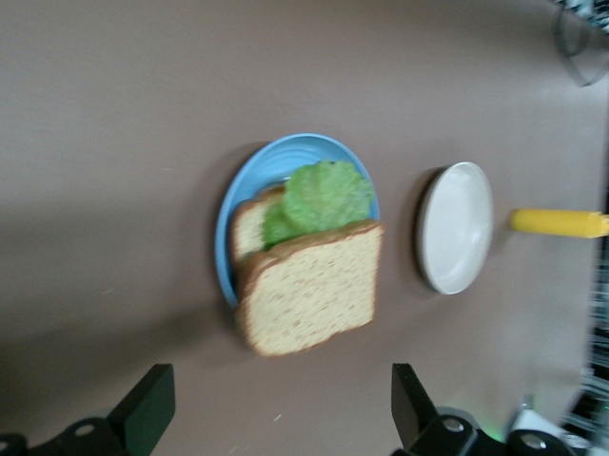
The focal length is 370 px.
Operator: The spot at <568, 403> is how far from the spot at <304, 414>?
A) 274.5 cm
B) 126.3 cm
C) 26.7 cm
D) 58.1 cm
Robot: B
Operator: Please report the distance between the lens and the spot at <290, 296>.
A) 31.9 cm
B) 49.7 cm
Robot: A
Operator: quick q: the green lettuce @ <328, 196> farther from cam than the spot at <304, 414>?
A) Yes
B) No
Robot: B
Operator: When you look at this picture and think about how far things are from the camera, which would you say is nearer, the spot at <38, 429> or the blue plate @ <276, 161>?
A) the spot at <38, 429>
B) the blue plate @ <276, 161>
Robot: A
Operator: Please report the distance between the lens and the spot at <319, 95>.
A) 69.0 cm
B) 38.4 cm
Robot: B
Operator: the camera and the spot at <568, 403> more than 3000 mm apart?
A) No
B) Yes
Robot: A
